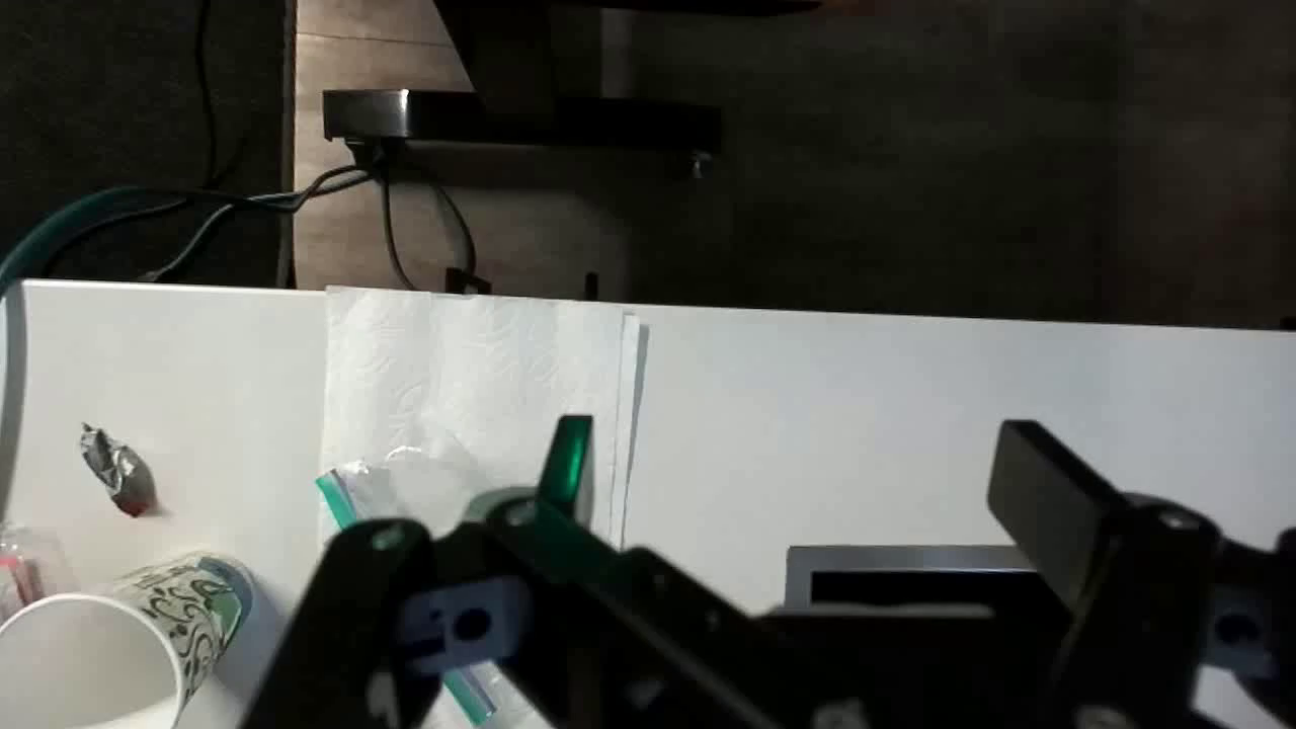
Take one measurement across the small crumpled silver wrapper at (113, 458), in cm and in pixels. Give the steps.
Real span ~ 6.2 cm
Endpoints: (89, 424), (150, 512)
Span in the image = sqrt((150 - 89)**2 + (512 - 424)**2) = 107 px
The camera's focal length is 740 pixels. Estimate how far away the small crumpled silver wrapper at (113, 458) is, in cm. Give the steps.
Distance from the camera = focal length * real span / span in the image = 740 * 6.2 / 107 = 42.9 cm
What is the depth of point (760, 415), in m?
0.477
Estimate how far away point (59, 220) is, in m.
0.468
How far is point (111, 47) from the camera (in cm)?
116.1
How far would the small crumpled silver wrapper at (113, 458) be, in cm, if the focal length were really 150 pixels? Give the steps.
Distance from the camera = focal length * real span / span in the image = 150 * 6.2 / 107 = 8.7 cm
